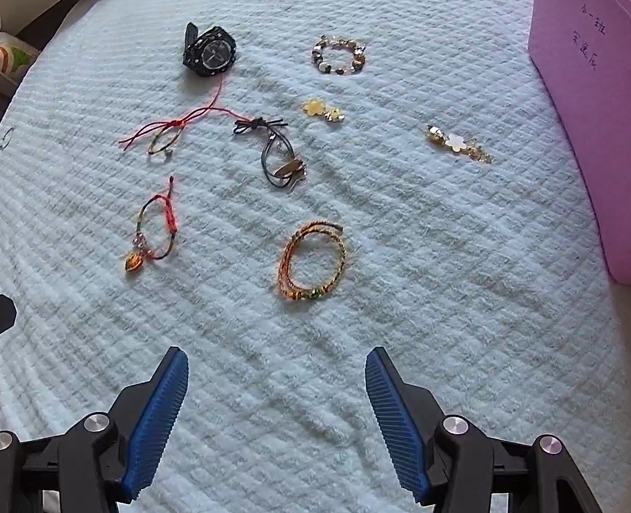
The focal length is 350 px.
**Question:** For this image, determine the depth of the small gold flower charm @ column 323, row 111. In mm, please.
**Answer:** 308 mm.

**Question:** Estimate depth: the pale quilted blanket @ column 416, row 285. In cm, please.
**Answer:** 24.6 cm.

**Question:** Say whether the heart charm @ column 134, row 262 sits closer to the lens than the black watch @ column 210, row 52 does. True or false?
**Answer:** True.

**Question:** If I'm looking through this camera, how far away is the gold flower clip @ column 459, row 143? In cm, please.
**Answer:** 27.9 cm.

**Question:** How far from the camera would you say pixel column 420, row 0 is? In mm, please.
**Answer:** 362 mm.

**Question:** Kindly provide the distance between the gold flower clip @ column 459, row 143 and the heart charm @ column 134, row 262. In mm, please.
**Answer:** 310 mm.

